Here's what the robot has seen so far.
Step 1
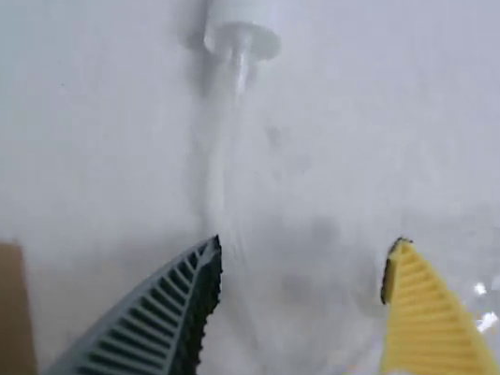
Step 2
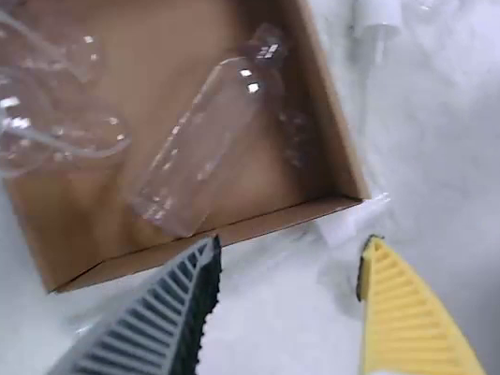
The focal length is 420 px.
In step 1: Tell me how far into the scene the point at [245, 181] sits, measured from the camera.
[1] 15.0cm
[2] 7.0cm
[1]

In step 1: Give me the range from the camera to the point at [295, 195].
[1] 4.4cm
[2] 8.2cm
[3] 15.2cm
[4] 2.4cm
[3]

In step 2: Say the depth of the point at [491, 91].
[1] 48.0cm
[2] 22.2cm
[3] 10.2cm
[2]

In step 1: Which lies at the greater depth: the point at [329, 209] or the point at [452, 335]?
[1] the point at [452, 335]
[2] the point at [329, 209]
[2]

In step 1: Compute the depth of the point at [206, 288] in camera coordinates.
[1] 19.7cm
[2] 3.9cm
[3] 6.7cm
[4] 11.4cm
[4]

